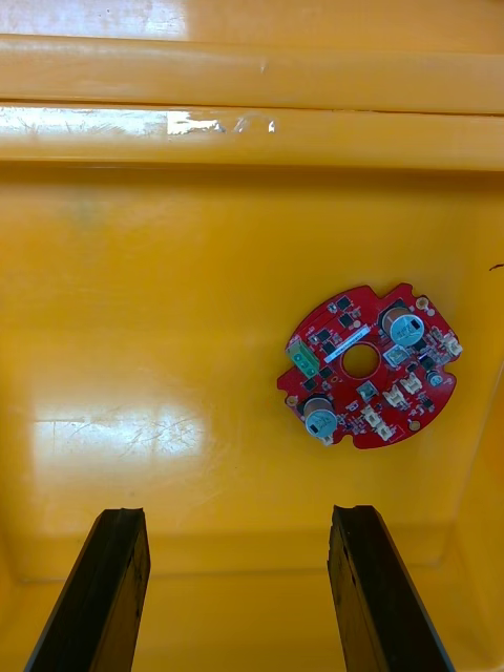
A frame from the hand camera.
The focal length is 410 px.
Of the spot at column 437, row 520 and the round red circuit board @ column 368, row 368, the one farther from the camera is the spot at column 437, row 520.
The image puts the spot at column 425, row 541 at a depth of 285 millimeters.
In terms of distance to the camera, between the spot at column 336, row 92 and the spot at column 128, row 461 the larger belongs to the spot at column 128, row 461.
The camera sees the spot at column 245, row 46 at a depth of 112 millimeters.
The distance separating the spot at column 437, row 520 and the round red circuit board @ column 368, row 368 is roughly 140 millimeters.
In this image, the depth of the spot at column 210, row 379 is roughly 224 millimeters.
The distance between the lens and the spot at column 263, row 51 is 112 millimeters.
